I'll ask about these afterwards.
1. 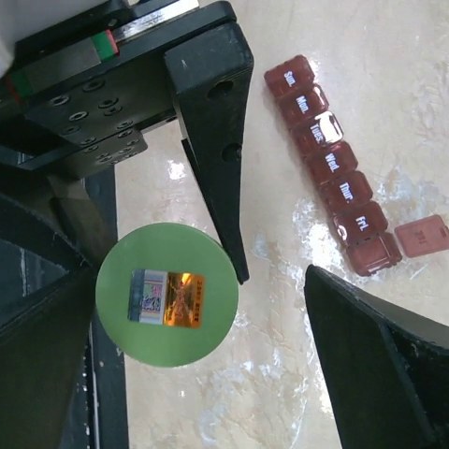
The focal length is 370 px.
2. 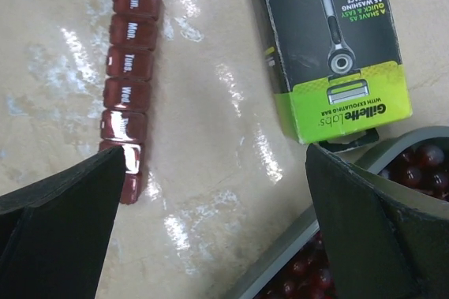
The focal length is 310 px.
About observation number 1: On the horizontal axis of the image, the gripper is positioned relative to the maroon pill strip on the left.
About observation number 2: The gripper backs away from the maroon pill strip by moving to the right.
